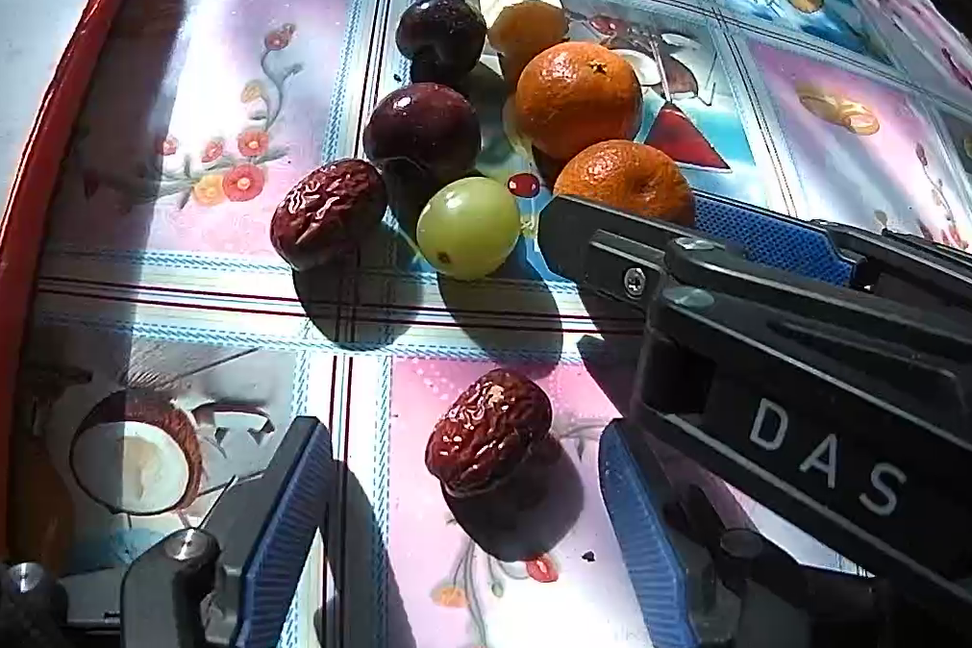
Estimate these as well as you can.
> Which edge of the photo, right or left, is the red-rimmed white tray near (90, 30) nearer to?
left
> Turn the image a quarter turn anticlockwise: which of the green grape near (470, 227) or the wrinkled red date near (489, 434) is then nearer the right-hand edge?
the wrinkled red date
